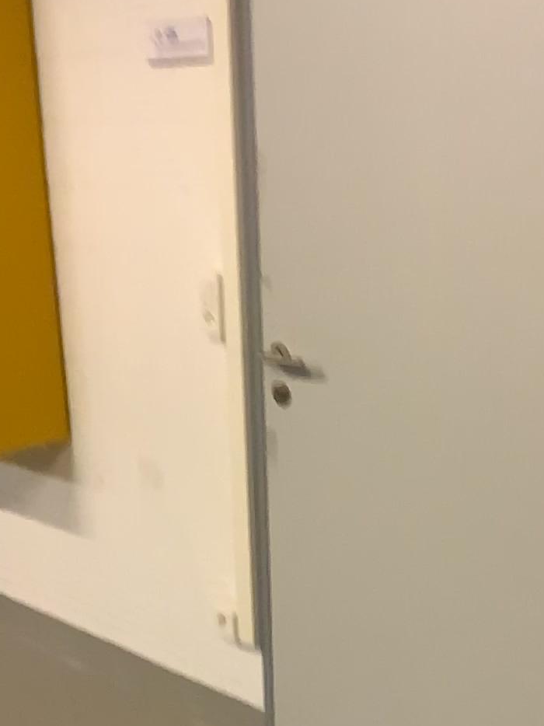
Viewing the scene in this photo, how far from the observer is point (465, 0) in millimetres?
2217

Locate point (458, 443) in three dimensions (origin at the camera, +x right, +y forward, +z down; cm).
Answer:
(36, 237, 15)

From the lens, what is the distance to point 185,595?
10.3 ft

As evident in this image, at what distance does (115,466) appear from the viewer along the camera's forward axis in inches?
129

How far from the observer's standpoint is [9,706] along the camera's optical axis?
3.32m

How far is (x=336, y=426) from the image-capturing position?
8.58ft

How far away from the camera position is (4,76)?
320 centimetres

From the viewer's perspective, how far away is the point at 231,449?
2.90 metres

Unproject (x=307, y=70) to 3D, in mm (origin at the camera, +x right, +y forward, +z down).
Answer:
(72, 2519, -572)

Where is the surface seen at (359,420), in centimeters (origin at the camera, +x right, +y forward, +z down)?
(18, 256, 12)

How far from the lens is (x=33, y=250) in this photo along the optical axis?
3274 millimetres

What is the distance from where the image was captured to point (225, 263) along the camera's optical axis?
2.80 metres
